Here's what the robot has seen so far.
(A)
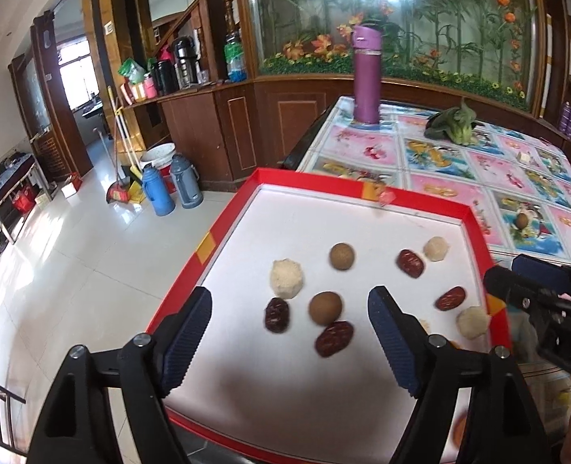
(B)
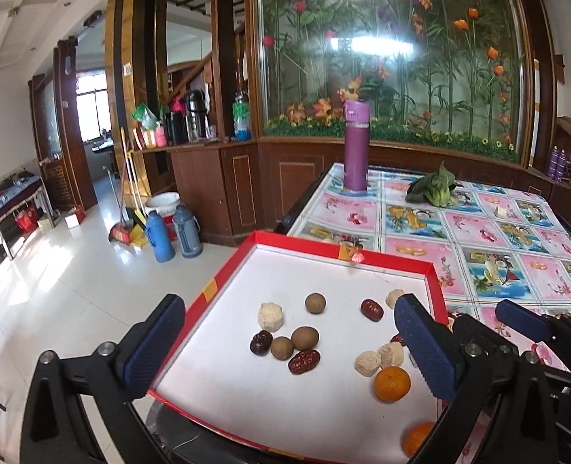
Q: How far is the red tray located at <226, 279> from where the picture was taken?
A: 11.6 inches
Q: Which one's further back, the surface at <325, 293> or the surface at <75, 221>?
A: The surface at <75, 221>
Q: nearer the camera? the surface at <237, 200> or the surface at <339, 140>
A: The surface at <339, 140>
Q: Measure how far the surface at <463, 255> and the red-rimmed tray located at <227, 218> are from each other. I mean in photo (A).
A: 9.8 inches
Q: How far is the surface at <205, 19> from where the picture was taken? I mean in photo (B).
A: 120.1 inches
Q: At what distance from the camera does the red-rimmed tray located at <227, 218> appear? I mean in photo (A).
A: 9.3 inches
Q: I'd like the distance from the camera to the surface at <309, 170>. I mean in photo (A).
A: 13.2 inches
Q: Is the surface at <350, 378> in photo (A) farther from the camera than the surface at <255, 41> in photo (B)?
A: No
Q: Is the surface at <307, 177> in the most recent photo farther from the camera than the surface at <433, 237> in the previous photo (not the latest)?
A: Yes
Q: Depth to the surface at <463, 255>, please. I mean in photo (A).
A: 8.3 inches
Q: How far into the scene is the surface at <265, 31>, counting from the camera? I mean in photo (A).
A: 42.7 inches
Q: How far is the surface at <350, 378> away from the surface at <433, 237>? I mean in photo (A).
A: 6.1 inches
